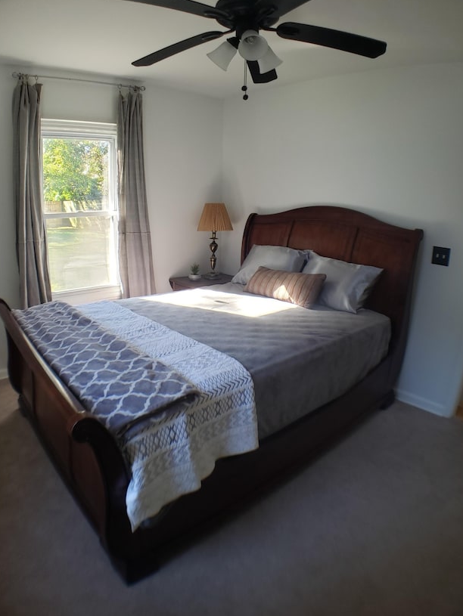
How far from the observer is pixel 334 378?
94.9 inches

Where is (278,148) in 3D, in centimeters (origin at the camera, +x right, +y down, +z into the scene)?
(44, -149, 379)

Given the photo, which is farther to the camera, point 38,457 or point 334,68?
point 334,68

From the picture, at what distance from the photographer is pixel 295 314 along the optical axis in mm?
2829

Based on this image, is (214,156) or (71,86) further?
(214,156)

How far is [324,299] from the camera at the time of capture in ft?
10.1

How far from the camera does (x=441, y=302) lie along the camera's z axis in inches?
115

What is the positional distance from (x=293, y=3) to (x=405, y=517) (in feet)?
7.77

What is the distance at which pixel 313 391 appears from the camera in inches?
89.1

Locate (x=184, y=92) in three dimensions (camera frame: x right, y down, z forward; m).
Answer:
(-0.46, -2.09, 3.94)

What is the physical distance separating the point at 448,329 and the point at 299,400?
1.46 metres

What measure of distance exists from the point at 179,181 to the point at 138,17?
2.03 meters

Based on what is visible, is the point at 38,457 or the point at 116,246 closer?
the point at 38,457

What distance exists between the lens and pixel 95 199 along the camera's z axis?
3712 millimetres

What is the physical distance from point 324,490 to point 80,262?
9.29 ft

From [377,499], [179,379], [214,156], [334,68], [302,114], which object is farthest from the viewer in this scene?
[214,156]

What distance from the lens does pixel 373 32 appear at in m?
2.16

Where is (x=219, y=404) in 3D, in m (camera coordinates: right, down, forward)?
(-0.05, 0.43, 1.80)

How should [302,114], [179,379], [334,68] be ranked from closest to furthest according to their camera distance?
[179,379] → [334,68] → [302,114]

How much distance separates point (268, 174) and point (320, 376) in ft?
7.71

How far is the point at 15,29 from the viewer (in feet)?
7.47

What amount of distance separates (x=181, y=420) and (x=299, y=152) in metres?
2.82

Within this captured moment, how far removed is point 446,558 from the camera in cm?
184
